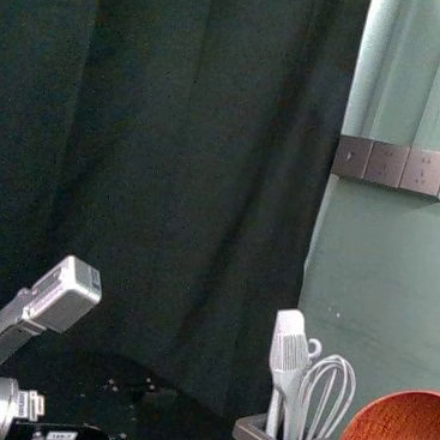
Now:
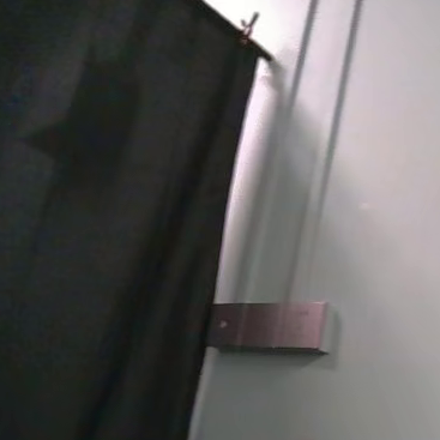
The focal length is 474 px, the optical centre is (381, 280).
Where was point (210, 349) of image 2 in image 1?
[332, 176]
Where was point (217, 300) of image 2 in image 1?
[344, 131]
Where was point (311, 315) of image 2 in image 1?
[433, 164]
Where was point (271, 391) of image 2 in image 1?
[385, 224]
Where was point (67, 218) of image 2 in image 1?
[225, 33]
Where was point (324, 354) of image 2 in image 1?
out of view
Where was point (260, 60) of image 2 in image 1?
out of view
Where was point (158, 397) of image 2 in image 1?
[289, 212]
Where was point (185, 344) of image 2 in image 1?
[313, 169]
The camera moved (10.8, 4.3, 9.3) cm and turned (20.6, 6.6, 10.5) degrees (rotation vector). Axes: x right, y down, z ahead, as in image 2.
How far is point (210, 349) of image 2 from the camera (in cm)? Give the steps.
In image 1: (332, 176)
Lens distortion: small
Without the rotation = (332, 176) rotated by (-20.6, -6.6, -10.5) degrees = (274, 363)
Disparity in x = 274 - 210 = 64 px
Pixels from centre = 274 - 381 = -107 px
Depth = (focal length * move right - pixels from centre * move ahead) / disparity = (474 * 10.8 - (-107) * 9.3) / 64 = (5119.2 - (-995.1)) / 64 = 6114.3 / 64 = 95.5 cm
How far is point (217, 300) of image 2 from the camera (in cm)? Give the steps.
In image 1: (344, 131)
Lens distortion: small
Without the rotation = (344, 131) rotated by (-20.6, -6.6, -10.5) degrees = (280, 318)
Disparity in x = 280 - 217 = 63 px
Pixels from centre = 280 - 381 = -101 px
Depth = (focal length * move right - pixels from centre * move ahead) / disparity = (474 * 10.8 - (-101) * 9.3) / 63 = (5119.2 - (-939.3)) / 63 = 6058.5 / 63 = 96.2 cm
